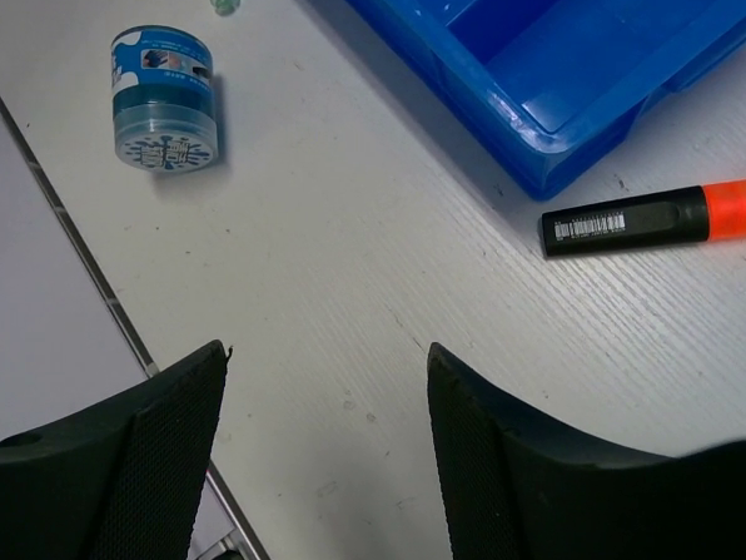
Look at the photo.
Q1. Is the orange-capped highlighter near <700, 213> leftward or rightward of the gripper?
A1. Right, judging by the image.

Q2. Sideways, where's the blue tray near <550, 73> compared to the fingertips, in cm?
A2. I'd say 12cm to the right.

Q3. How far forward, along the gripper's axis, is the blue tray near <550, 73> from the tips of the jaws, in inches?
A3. 7in or so.

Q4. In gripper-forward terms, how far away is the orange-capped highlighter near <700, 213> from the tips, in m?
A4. Approximately 0.10m.

